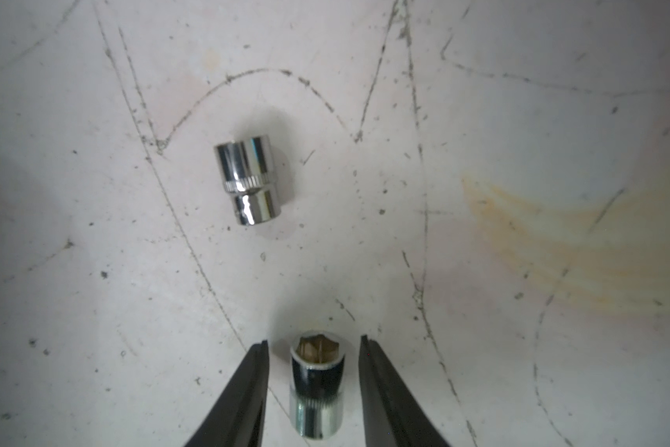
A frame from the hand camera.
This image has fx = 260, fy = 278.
**Give the fingertip-relative position of the socket, gripper frame.**
0.1 in right / 0.0 in down / 0.4 in back

